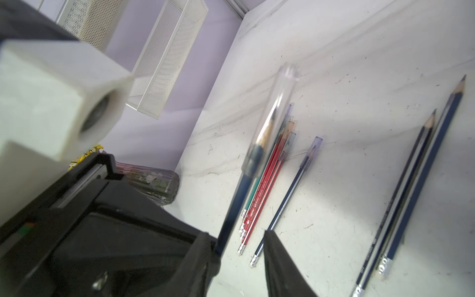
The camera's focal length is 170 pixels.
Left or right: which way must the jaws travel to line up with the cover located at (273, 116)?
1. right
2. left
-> 1. right
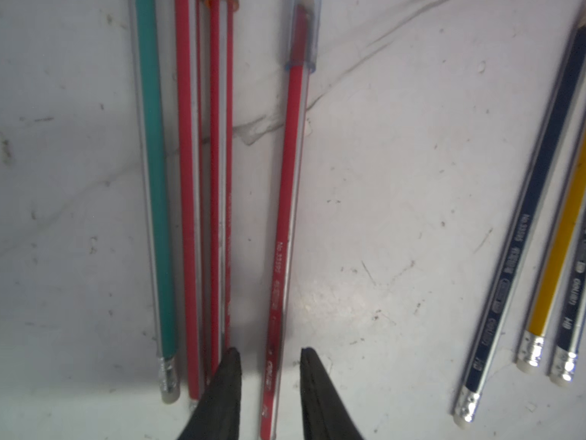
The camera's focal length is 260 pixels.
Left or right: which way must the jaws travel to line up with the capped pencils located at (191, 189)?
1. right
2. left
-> 2. left
